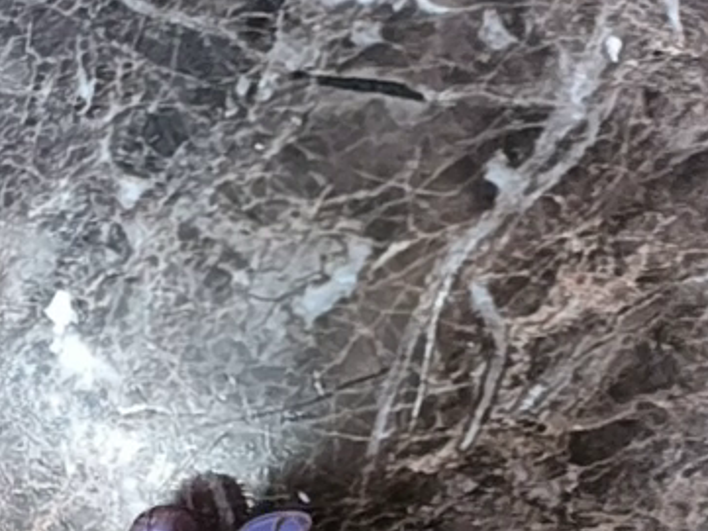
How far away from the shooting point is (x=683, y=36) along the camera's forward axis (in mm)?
96

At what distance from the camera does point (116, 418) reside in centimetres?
10.9

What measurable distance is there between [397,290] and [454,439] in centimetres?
2.5

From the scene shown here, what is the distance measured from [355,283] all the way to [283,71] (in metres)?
0.04

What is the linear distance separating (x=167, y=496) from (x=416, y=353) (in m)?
0.05

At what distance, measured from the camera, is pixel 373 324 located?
10.3 centimetres

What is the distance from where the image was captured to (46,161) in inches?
4.36

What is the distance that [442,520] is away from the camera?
0.333 feet

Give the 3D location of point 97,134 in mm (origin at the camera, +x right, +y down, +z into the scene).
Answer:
(-44, -23, 109)

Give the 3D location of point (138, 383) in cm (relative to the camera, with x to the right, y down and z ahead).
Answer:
(-3.6, 2.0, 10.8)

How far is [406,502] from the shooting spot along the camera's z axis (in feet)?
0.34

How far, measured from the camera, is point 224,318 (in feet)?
0.35

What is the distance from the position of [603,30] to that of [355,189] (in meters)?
0.05

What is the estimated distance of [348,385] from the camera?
103 millimetres

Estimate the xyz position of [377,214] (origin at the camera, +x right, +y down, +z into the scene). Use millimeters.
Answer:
(4, -8, 103)

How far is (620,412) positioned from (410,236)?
0.04 metres

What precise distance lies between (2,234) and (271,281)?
53mm

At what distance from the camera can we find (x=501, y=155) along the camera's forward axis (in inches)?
3.94
